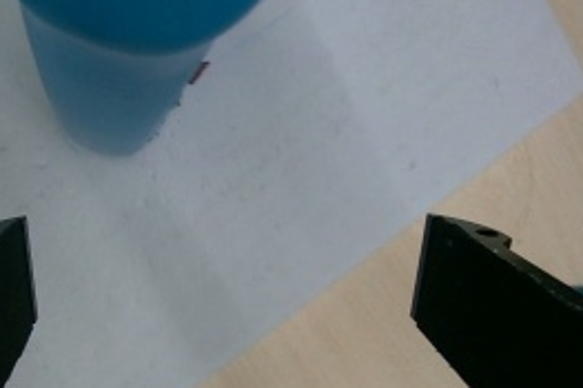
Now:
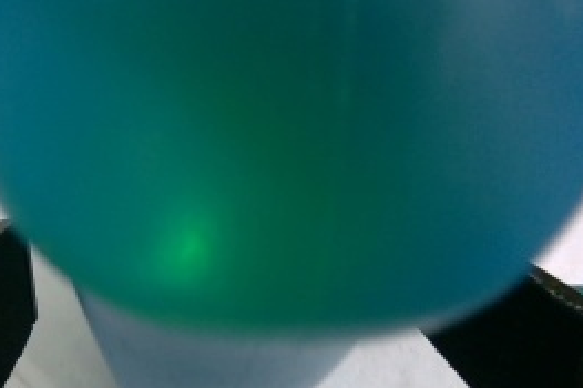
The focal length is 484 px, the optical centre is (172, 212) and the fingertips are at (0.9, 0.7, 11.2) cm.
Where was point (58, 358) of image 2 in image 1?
[10, 62]
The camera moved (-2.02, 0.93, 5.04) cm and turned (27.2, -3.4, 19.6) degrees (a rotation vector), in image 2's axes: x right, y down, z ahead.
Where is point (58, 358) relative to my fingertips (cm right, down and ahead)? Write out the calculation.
Match in image 1: (10, 62)
Lens distortion: small
Without the rotation = (10, 62) rotated by (-27.2, 3.4, -19.6) degrees = (41, 350)
Shift in x = 41 - 58 = -17 px
Pixels from centre = 41 - 172 = -131 px
Depth = (focal length * move right - pixels from centre * move ahead) / shift = (484 * (-2.02) - (-131) * 5.04) / (-17) = (-977.68 - (-660.24)) / (-17) = -317.44 / (-17) = 18.7 cm
Right of the camera = (x - centre x) * depth / focal length = (58 - 172) * 18.7 / 484 = -4.4 cm
Down from the camera = (y - centre y) * depth / focal length = (358 - 212) * 18.7 / 484 = 5.6 cm
Offset = (right, down, depth) - fingertips = (-4.4, 5.6, 18.7) - (0.9, 0.7, 11.2) = (-5.3, 4.9, 7.5) cm
Is that point where the fingertips would close? no
